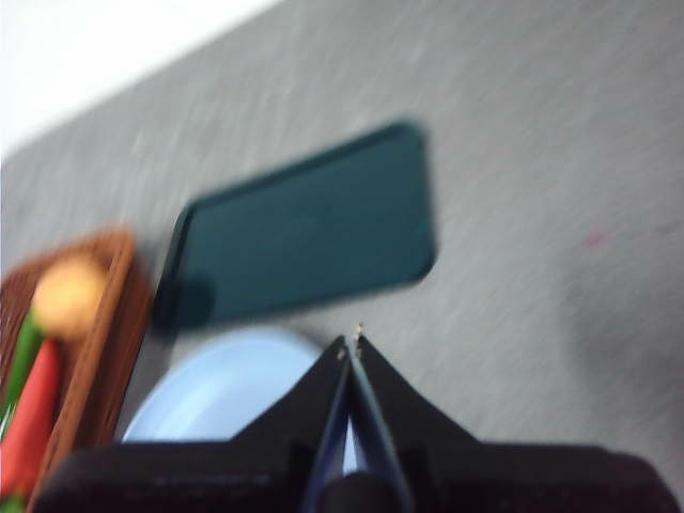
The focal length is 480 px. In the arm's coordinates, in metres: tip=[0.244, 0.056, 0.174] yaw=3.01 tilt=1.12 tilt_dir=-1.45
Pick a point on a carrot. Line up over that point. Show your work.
Carrot: at (22, 448)
Going straight down, the gripper lands at: (502, 507)
Offset right in the picture ≈ -0.357 m
Offset up in the picture ≈ 0.065 m
Picture right, in the arm's axes = (cos(yaw), sin(yaw)) = (cos(3.01), sin(3.01)) = (-0.991, 0.131)
Picture up, in the arm's axes = (-sin(yaw), cos(yaw)) = (-0.131, -0.991)
Move = offset right · picture right + offset up · picture up = -0.357 · (-0.991, 0.131) + 0.065 · (-0.131, -0.991) = (0.345, -0.111) m
New position = tip + move = (0.244, 0.056) + (0.345, -0.111) = (0.589, -0.055) m
Length of the move = √(0.345² + (-0.111)²) = 0.362 m
Lined up to begin with (within 0.02 m)? 0.362 ≥ 0.02, so no
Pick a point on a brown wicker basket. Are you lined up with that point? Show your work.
Brown wicker basket: at (98, 362)
Going straight down, the gripper lands at: (502, 507)
Offset right in the picture ≈ -0.269 m
Offset up in the picture ≈ 0.112 m
Picture right, in the arm's axes = (cos(yaw), sin(yaw)) = (cos(3.01), sin(3.01)) = (-0.991, 0.131)
Picture up, in the arm's axes = (-sin(yaw), cos(yaw)) = (-0.131, -0.991)
Move = offset right · picture right + offset up · picture up = -0.269 · (-0.991, 0.131) + 0.112 · (-0.131, -0.991) = (0.252, -0.146) m
New position = tip + move = (0.244, 0.056) + (0.252, -0.146) = (0.496, -0.090) m
Length of the move = √(0.252² + (-0.146)²) = 0.291 m
Lined up (within 0.02 m)? 0.291 ≥ 0.02, so no
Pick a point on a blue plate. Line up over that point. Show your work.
Blue plate: at (229, 382)
Going straight down, the gripper lands at: (502, 507)
Offset right in the picture ≈ -0.179 m
Offset up in the picture ≈ 0.096 m
Picture right, in the arm's axes = (cos(yaw), sin(yaw)) = (cos(3.01), sin(3.01)) = (-0.991, 0.131)
Picture up, in the arm's axes = (-sin(yaw), cos(yaw)) = (-0.131, -0.991)
Move = offset right · picture right + offset up · picture up = -0.179 · (-0.991, 0.131) + 0.096 · (-0.131, -0.991) = (0.165, -0.119) m
New position = tip + move = (0.244, 0.056) + (0.165, -0.119) = (0.409, -0.063) m
Length of the move = √(0.165² + (-0.119)²) = 0.203 m
Lined up to begin with (within 0.02 m)? 0.203 ≥ 0.02, so no
